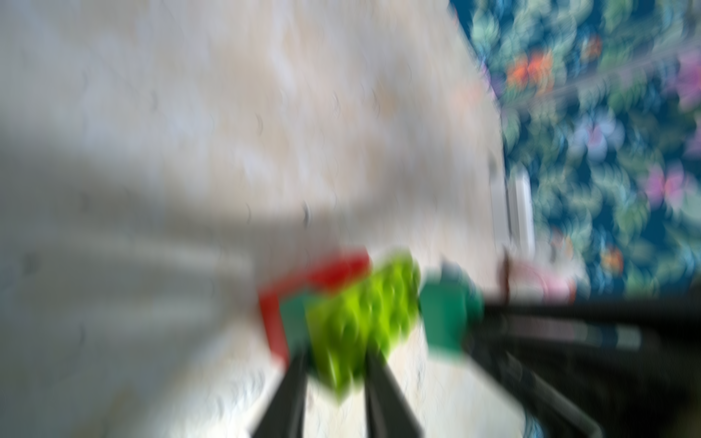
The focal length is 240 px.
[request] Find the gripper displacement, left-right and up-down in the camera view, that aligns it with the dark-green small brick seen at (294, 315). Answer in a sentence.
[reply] Lining up the fingers on the dark-green small brick seen at (294, 315) means moving them 1.7 centimetres to the left and 1.6 centimetres up.
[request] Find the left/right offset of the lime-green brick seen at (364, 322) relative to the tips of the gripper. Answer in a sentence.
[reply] To line the gripper up with the lime-green brick seen at (364, 322), it needs to move 1.0 centimetres to the right.
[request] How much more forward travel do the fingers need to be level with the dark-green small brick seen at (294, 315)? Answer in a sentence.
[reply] In the pointing direction, the distance still to close between the jaws and the dark-green small brick seen at (294, 315) is 0.5 centimetres.
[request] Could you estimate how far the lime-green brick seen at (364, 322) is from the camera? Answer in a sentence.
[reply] The image puts the lime-green brick seen at (364, 322) at a depth of 9.2 centimetres.
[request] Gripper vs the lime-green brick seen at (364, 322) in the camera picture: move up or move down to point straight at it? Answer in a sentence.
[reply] Pointing the TCP at the lime-green brick seen at (364, 322) means moving it in the image up.
